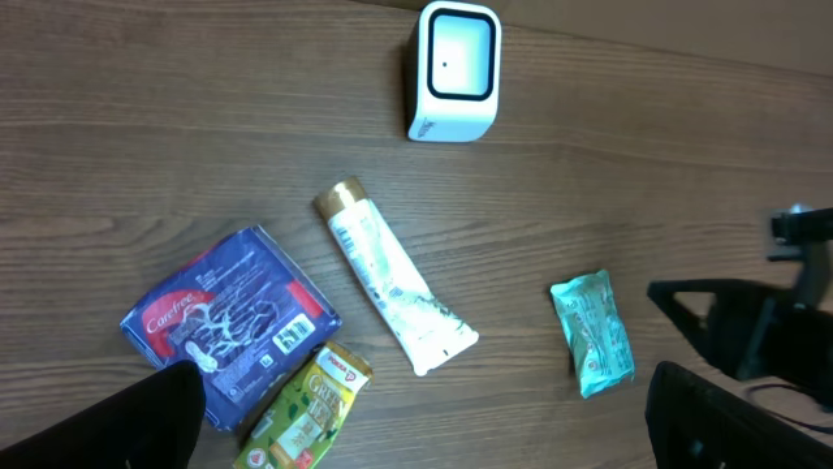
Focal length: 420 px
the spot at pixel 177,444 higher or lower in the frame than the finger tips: lower
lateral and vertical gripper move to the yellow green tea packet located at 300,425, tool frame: 10 cm to the left, 23 cm down
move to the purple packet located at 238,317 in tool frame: 15 cm to the left, 14 cm down, 21 cm forward
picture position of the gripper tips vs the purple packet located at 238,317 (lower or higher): lower
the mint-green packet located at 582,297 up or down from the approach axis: down
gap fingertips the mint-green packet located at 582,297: 44 cm
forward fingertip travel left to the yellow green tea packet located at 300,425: 18 cm
